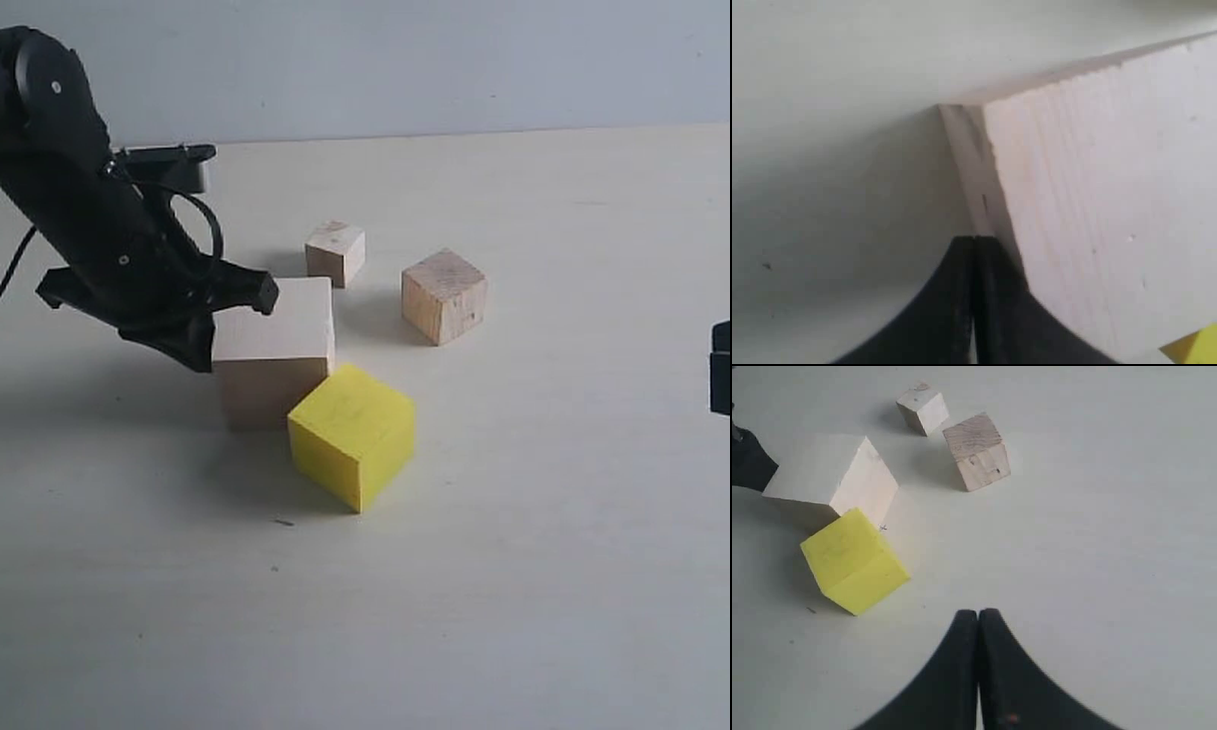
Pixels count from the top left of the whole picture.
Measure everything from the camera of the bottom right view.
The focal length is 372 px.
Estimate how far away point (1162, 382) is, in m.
0.41
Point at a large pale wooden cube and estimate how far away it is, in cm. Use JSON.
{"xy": [834, 481], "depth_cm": 32.9}
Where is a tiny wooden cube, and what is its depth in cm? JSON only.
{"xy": [922, 408], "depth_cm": 42.5}
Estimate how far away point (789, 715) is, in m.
0.32
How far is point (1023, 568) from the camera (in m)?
0.34
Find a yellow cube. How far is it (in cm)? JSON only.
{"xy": [853, 561], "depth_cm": 30.6}
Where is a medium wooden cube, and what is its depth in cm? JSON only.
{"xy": [976, 450], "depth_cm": 35.2}
